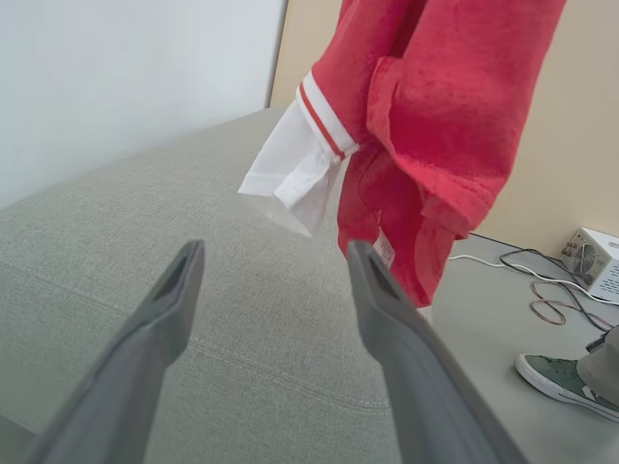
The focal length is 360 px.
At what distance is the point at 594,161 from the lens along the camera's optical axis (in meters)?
1.329

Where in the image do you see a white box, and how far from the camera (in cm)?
[610,265], 122.9 cm

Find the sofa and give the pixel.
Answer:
(168, 254)

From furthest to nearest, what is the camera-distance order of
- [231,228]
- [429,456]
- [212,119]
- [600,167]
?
[600,167] > [212,119] > [231,228] > [429,456]

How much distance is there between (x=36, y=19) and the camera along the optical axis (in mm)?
472

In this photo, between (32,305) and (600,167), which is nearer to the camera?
(32,305)

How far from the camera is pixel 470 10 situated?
178 millimetres

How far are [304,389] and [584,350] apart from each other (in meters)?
1.056

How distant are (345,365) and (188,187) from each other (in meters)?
0.321

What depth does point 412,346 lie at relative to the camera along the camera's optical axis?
0.267 feet

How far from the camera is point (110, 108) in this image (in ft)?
2.194

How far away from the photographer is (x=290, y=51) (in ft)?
4.415

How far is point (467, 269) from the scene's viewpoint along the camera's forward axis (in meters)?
1.261

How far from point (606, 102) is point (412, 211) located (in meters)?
1.466

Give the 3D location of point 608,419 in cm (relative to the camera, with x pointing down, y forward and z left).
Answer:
(42.0, 82.1, -66.9)

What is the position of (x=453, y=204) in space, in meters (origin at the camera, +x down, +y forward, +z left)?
(-0.013, 0.176, -0.068)

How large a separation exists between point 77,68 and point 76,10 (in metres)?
0.088

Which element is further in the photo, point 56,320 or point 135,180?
point 135,180

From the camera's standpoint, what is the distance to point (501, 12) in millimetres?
175
